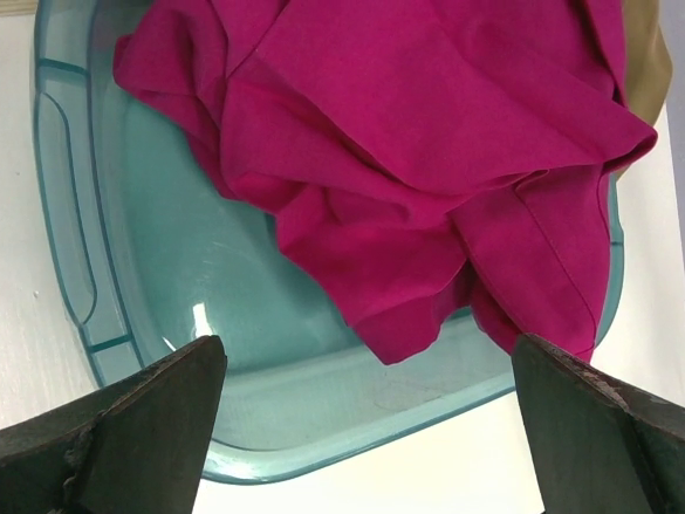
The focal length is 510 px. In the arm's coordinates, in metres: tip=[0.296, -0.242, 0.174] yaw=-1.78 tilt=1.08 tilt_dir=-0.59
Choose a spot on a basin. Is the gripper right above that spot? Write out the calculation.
Basin: at (104, 271)
Where the gripper would land: (204, 334)
Gap right in the image ≈ -0.061 m
Gap up in the image ≈ 0.026 m
Image right, in the arm's axes = (cos(yaw), sin(yaw)) = (cos(-1.78), sin(-1.78)) = (-0.208, -0.978)
Image up, in the arm's axes = (-sin(yaw), cos(yaw)) = (0.978, -0.208)
Move = gap right * image right + gap up * image up = -0.061 * (-0.208, -0.978) + 0.026 * (0.978, -0.208) = (0.038, 0.054) m
Target = tip + move = (0.296, -0.242) + (0.038, 0.054) = (0.334, -0.188) m
Length of the move = sqrt(0.038^2 + 0.054^2) = 0.066 m
Lined up (within 0.02 m)? 0.066 >= 0.02, so no
